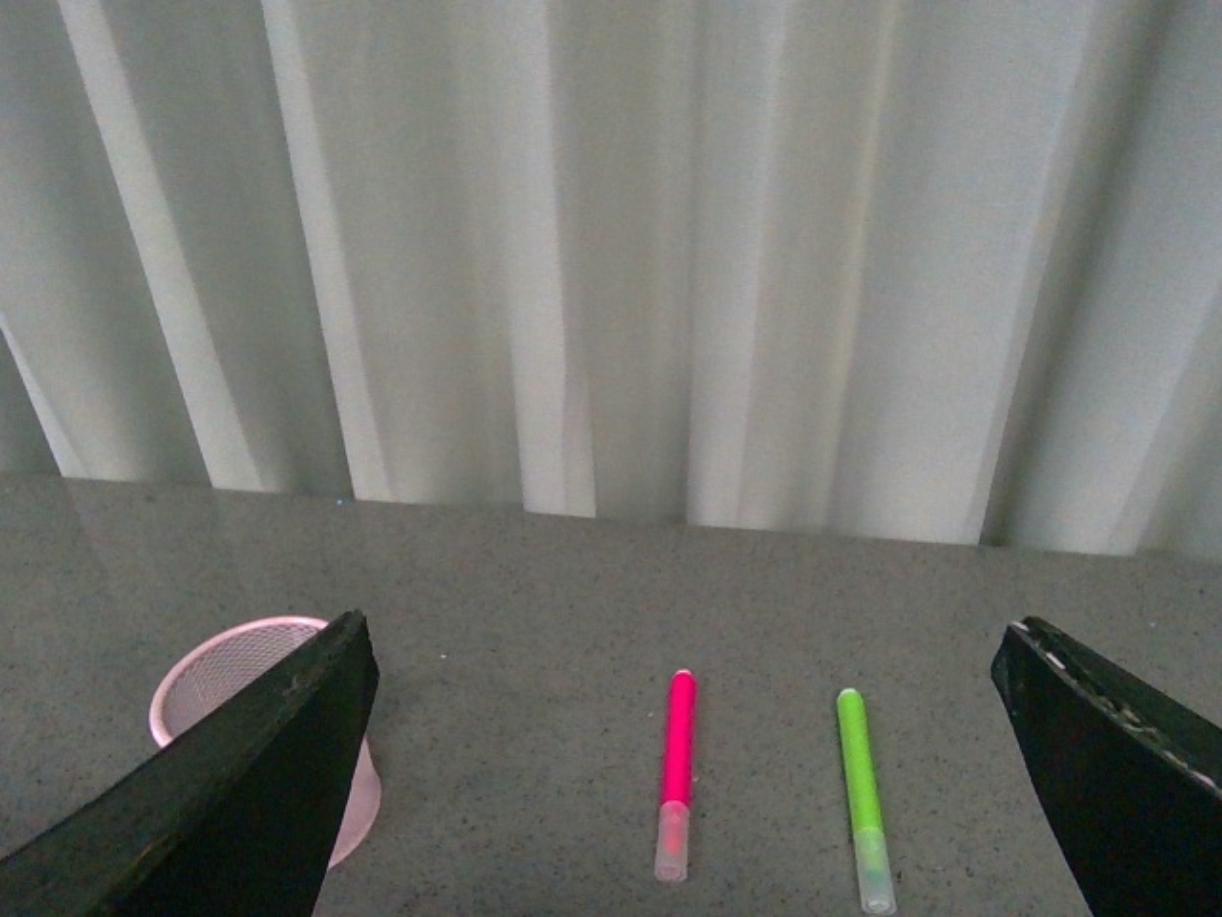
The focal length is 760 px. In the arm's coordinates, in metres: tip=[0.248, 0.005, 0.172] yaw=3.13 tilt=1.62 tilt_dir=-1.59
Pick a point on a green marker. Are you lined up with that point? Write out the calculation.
Green marker: at (875, 887)
Where the gripper would land if lowered straight down: below the picture
Error right in the picture: about 0.106 m
Error up in the picture: about 0.144 m
Picture right, in the arm's axes = (cos(yaw), sin(yaw)) = (cos(3.13), sin(3.13)) = (-1.000, 0.012)
Picture up, in the arm's axes = (-sin(yaw), cos(yaw)) = (-0.012, -1.000)
Move = error right * picture right + error up * picture up = 0.106 * (-1.000, 0.012) + 0.144 * (-0.012, -1.000) = (-0.108, -0.143) m
Goal = tip + move = (0.248, 0.005) + (-0.108, -0.143) = (0.140, -0.138) m
Distance to move = sqrt((-0.108)^2 + (-0.143)^2) = 0.179 m
Lined up (within 0.02 m)? 0.179 >= 0.02, so no
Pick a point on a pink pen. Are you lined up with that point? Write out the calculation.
Pink pen: at (680, 721)
Where the gripper would land if lowered straight down: below the picture
Error right in the picture: about 0.024 m
Error up in the picture: about 0.244 m
Picture right, in the arm's axes = (cos(yaw), sin(yaw)) = (cos(3.13), sin(3.13)) = (-1.000, 0.012)
Picture up, in the arm's axes = (-sin(yaw), cos(yaw)) = (-0.012, -1.000)
Move = error right * picture right + error up * picture up = 0.024 * (-1.000, 0.012) + 0.244 * (-0.012, -1.000) = (-0.027, -0.244) m
Goal = tip + move = (0.248, 0.005) + (-0.027, -0.244) = (0.221, -0.239) m
Distance to move = sqrt((-0.027)^2 + (-0.244)^2) = 0.245 m
Lined up (within 0.02 m)? 0.245 >= 0.02, so no
